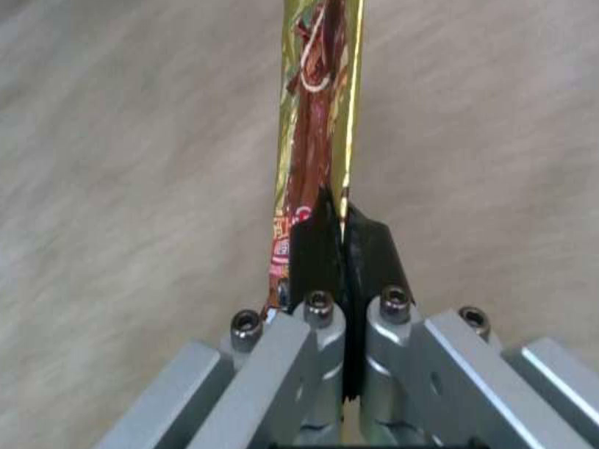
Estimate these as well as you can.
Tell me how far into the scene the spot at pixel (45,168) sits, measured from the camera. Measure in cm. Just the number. 26.1
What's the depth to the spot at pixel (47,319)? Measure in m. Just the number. 0.219
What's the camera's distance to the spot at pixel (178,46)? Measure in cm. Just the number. 29.0
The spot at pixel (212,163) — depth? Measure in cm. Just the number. 24.5
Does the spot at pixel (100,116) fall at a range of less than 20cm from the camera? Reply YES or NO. NO
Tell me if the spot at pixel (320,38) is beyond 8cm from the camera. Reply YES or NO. YES
